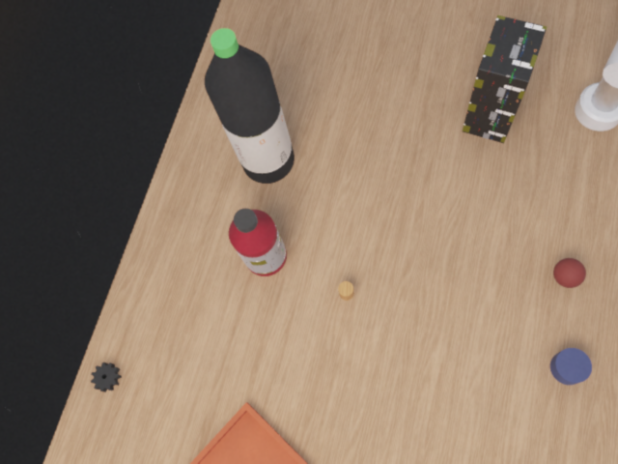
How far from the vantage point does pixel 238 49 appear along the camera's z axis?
0.720m

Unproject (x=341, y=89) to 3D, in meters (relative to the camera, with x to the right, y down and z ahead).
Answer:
(0.055, -0.242, 1.025)

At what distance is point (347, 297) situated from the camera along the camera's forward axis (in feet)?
2.889

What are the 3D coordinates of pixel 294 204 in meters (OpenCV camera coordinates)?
(-0.022, -0.044, 0.962)

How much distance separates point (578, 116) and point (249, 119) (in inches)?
20.73

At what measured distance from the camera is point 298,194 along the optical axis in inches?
38.07

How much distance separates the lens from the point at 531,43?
2.684 feet

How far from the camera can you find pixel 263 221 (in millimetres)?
814

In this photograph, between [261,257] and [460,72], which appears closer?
[261,257]

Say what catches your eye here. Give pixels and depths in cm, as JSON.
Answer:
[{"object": "bottle", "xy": [257, 242], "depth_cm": 81.1}, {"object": "ball", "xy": [570, 273], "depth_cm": 83.7}, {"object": "gear", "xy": [109, 375], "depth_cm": 88.6}, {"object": "cylinder", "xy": [346, 291], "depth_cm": 87.7}]

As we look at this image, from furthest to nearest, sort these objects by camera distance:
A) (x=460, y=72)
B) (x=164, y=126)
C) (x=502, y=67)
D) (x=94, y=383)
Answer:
1. (x=164, y=126)
2. (x=460, y=72)
3. (x=94, y=383)
4. (x=502, y=67)

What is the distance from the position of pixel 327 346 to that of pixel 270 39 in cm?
55.6

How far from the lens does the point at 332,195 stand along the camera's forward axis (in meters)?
0.960

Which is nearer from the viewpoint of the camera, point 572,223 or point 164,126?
point 572,223

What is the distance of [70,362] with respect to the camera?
4.360ft

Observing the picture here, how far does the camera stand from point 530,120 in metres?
0.968

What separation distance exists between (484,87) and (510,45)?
6.3 centimetres

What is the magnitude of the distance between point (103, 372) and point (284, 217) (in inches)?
14.07
